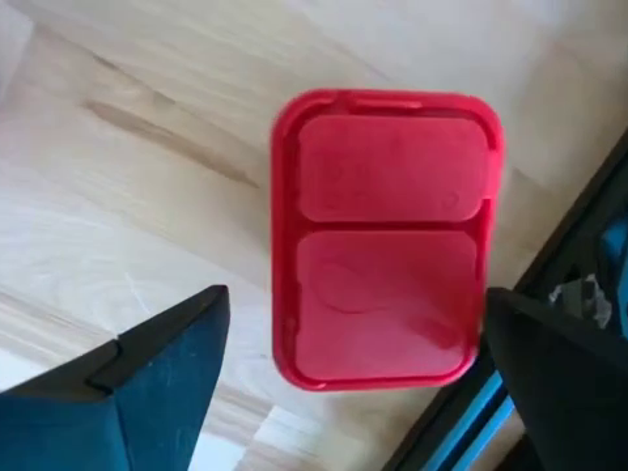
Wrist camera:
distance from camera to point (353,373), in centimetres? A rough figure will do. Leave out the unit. 9
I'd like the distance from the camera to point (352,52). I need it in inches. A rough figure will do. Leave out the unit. 6
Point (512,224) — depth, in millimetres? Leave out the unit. 178
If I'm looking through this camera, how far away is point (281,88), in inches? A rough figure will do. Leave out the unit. 6
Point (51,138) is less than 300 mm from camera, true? Yes
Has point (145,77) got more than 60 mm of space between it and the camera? Yes
